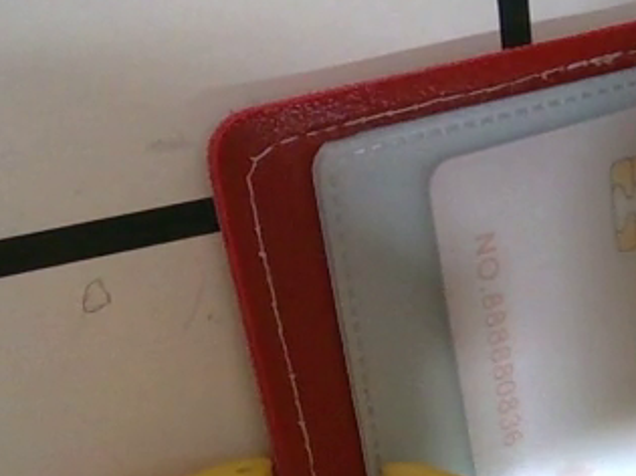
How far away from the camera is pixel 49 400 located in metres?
0.087

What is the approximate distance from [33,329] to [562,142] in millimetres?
61

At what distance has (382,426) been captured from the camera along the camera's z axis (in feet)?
0.303

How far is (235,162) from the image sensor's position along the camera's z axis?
0.083 m

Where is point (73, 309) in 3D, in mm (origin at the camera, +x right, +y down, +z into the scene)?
(-26, 8, 85)

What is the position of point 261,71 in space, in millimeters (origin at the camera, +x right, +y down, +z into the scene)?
(-6, -18, 84)

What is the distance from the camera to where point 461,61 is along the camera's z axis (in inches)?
3.50

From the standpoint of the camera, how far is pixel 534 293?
9.2cm

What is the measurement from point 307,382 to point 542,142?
3.7 centimetres

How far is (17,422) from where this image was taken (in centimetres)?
8.6

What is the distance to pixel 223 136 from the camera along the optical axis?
83 mm

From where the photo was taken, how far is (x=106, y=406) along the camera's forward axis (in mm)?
88

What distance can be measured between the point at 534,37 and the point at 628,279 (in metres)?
0.031

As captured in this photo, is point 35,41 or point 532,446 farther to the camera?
point 532,446

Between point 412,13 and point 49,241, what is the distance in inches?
1.81

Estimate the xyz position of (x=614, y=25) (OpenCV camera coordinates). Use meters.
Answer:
(0.035, -0.025, 0.094)

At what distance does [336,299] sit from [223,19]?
0.105 feet

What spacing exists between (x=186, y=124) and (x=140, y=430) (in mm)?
35

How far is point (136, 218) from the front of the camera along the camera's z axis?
84 millimetres
